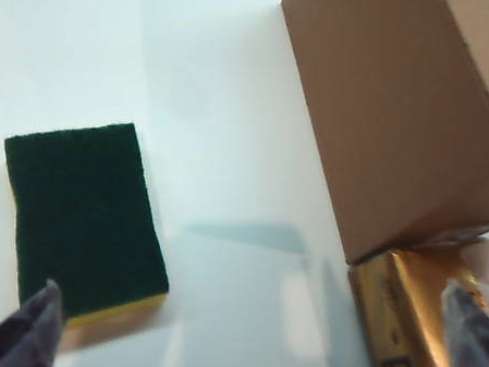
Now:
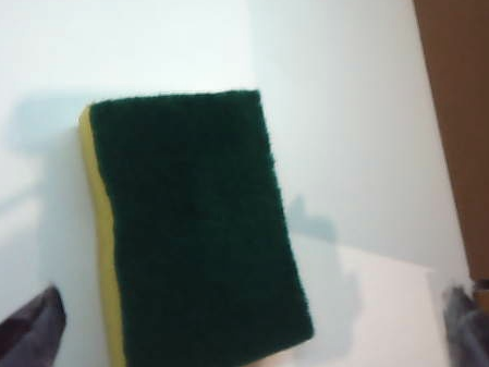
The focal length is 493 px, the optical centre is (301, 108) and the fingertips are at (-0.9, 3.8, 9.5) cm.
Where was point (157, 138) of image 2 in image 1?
[51, 158]
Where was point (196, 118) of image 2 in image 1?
[82, 144]
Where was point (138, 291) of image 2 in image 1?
[32, 258]
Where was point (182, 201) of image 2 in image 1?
[69, 199]
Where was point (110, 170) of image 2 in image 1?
[17, 181]
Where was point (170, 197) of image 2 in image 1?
[60, 197]
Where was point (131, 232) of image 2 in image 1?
[29, 221]
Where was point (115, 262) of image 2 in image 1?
[17, 242]
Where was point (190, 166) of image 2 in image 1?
[77, 176]
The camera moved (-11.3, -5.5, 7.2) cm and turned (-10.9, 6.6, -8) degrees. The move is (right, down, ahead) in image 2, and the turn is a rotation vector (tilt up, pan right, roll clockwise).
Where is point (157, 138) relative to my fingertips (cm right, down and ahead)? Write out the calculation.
Same point in image 1: (51, 158)
Lens distortion: small
With the camera's turn undone = (51, 158) rotated by (10.9, -6.6, 8) degrees = (-25, 22)
Shift in x = -25 - 157 = -182 px
Pixels from centre = -25 - 301 = -326 px
Depth = (focal length × move right - pixels from centre × move ahead) / shift = (493 × (-11.3) - (-326) × 7.2) / (-182) = (-5570.9 - (-2347.2)) / (-182) = -3223.7 / (-182) = 17.7 cm
Right of the camera = (x - centre x) × depth / focal length = (157 - 301) × 17.7 / 493 = -5.2 cm
Down from the camera = (y - centre y) × depth / focal length = (138 - 108) × 17.7 / 493 = 1.1 cm
Offset = (right, down, depth) - fingertips = (-5.2, 1.1, 17.7) - (-0.9, 3.8, 9.5) = (-4.3, -2.7, 8.2) cm
Is that point where the fingertips would close? no
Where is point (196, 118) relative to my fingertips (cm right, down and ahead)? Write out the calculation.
Same point in image 1: (82, 144)
Lens distortion: small
With the camera's turn undone = (82, 144) rotated by (10.9, -6.6, 8) degrees = (11, 12)
Shift in x = 11 - 196 = -185 px
Pixels from centre = 11 - 301 = -290 px
Depth = (focal length × move right - pixels from centre × move ahead) / shift = (493 × (-11.3) - (-290) × 7.2) / (-185) = (-5570.9 - (-2088)) / (-185) = -3482.9 / (-185) = 18.8 cm
Right of the camera = (x - centre x) × depth / focal length = (196 - 301) × 18.8 / 493 = -4.0 cm
Down from the camera = (y - centre y) × depth / focal length = (118 - 108) × 18.8 / 493 = 0.4 cm
Offset = (right, down, depth) - fingertips = (-4.0, 0.4, 18.8) - (-0.9, 3.8, 9.5) = (-3.1, -3.4, 9.3) cm
Is that point where the fingertips would close? no
